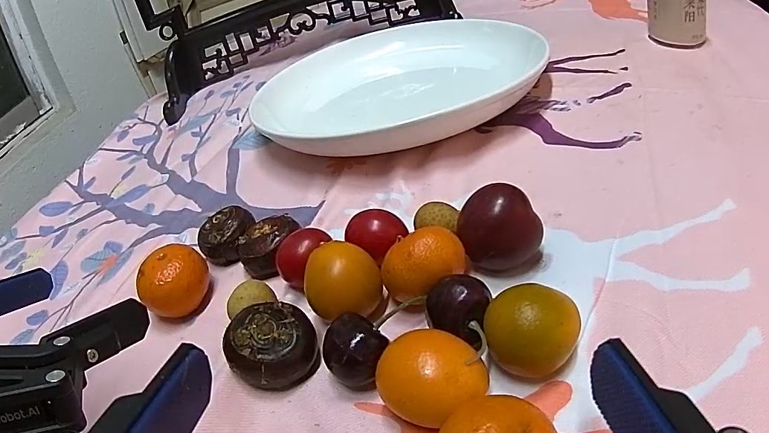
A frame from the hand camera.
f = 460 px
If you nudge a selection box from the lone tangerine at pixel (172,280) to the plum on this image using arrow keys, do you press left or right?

right

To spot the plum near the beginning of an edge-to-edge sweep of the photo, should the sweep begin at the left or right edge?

right

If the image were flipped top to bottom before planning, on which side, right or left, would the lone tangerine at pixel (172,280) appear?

left

